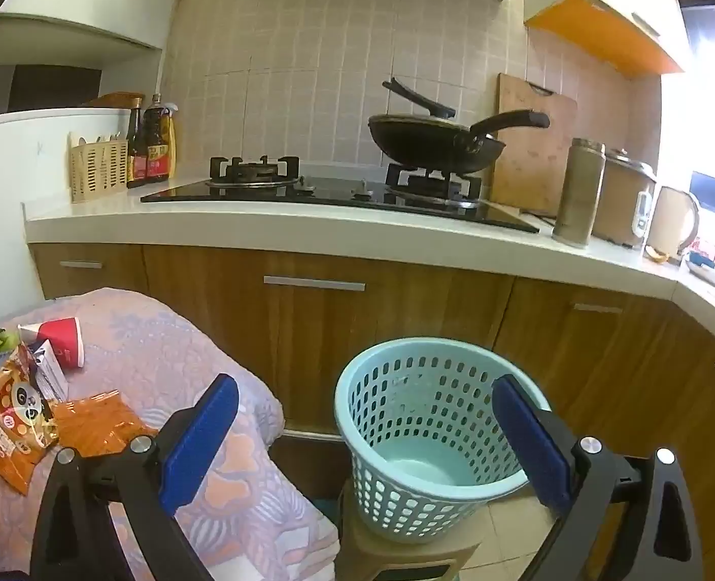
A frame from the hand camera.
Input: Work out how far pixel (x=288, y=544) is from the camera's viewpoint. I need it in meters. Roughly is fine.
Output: 0.17 meters.
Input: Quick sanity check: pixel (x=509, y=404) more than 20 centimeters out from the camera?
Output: Nope.
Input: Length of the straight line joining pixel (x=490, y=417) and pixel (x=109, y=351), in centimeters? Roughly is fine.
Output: 51 centimeters.
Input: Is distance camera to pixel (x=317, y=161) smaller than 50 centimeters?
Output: Nope.
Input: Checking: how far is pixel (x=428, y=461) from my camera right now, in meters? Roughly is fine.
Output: 0.49 meters.
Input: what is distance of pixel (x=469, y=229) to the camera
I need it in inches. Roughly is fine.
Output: 16 inches.
